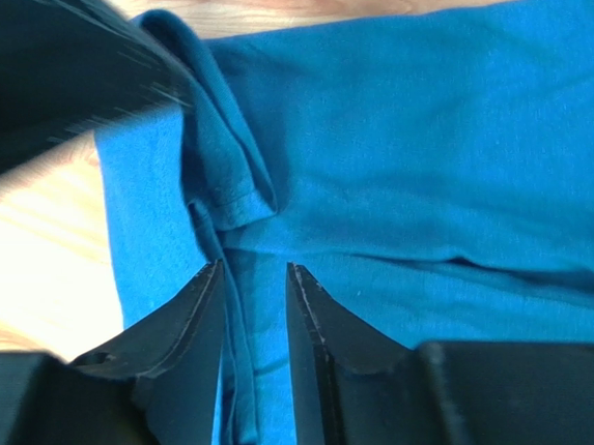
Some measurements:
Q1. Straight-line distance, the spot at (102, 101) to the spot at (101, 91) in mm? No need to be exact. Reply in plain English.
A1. Just about 3 mm.

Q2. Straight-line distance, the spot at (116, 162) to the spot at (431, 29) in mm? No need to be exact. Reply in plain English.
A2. Just about 137 mm.

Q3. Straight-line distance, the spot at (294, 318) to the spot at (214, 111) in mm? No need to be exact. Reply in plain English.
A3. Just about 90 mm.

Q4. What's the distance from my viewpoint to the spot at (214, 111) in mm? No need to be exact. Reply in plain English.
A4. Somewhere near 171 mm.

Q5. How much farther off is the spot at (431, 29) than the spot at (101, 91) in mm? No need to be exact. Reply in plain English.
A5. The spot at (431, 29) is farther by 61 mm.

